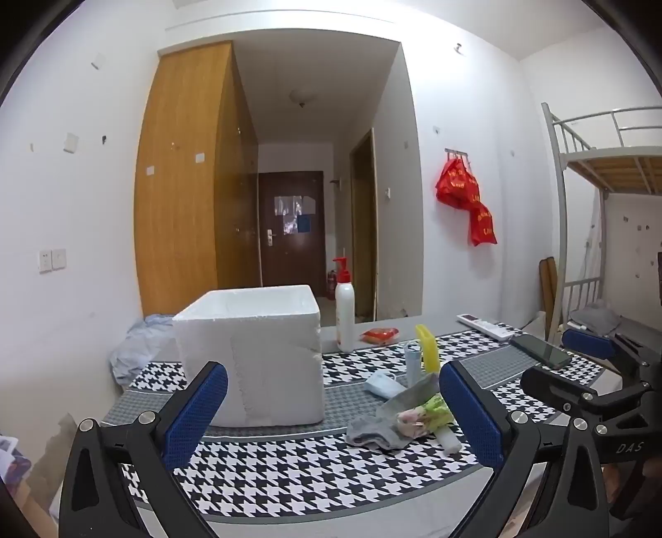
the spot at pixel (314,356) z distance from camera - 1.0ft
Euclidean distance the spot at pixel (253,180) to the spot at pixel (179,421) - 12.1ft
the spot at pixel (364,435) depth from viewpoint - 0.9ft
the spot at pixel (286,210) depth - 12.5ft
